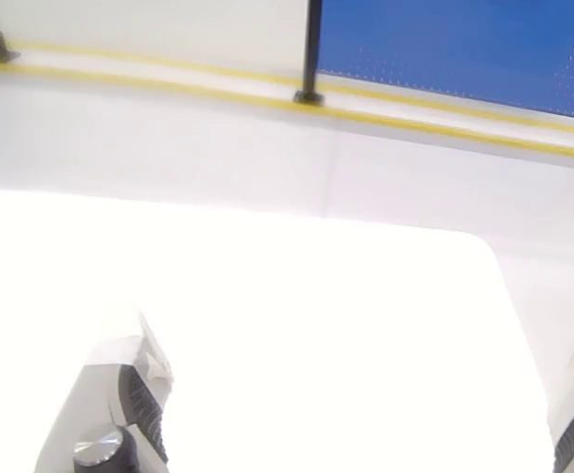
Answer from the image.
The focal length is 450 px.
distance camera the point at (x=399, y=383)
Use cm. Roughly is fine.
31
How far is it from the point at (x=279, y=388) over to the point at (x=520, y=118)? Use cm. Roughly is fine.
215
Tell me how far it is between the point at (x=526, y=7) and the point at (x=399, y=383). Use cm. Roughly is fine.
200
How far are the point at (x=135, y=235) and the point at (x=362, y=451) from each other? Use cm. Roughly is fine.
28
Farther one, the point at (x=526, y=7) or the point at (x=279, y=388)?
point at (x=526, y=7)
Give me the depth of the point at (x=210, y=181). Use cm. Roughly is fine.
166
